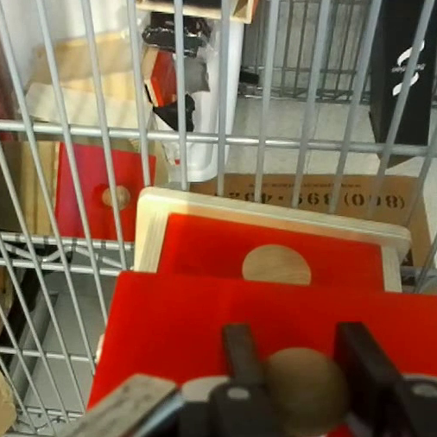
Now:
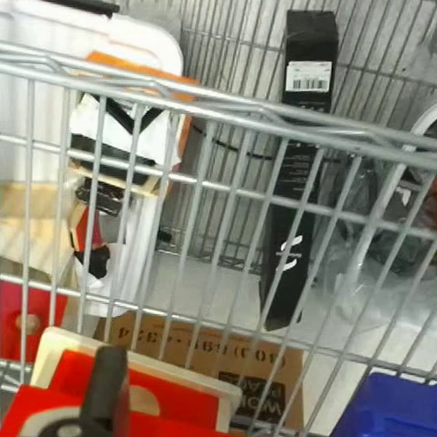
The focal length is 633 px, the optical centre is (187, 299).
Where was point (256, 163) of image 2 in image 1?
out of view
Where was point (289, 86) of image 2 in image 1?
out of view
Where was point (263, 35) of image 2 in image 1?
out of view
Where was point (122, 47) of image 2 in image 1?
out of view
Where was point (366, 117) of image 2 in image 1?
out of view
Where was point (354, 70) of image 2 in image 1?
out of view
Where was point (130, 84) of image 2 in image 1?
out of view
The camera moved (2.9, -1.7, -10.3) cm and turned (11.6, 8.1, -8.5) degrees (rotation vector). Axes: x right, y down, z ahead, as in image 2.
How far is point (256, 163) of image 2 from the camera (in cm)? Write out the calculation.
Match in image 1: out of view, so can't triangulate
Depth ≈ 109.0 cm
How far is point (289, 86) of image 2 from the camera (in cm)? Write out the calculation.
Match in image 1: out of view, so can't triangulate
Depth ≈ 78.8 cm
